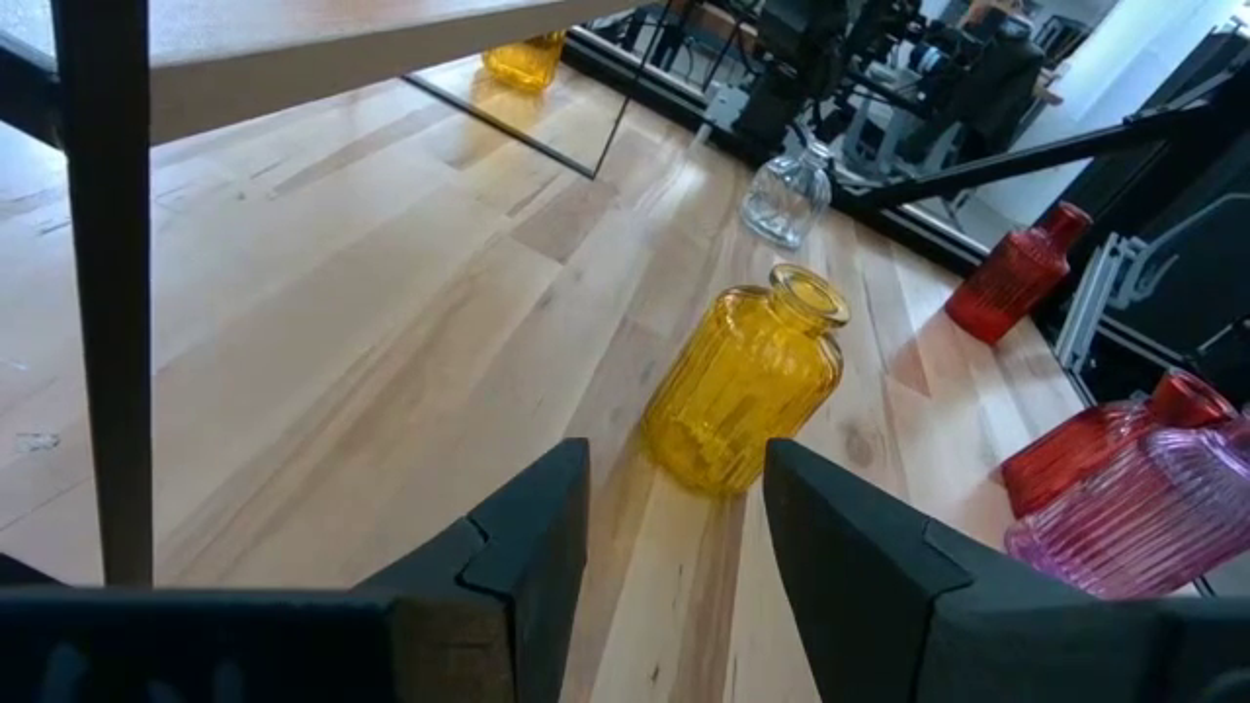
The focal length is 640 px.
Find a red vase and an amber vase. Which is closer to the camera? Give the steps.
Red vase: pixel (1022, 270), depth ≈ 53.9 cm
Amber vase: pixel (752, 377), depth ≈ 25.0 cm
Compare the depths: 25.0 < 53.9
Closer: amber vase
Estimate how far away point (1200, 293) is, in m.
3.015
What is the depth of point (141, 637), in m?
0.034
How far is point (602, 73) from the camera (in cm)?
68.6
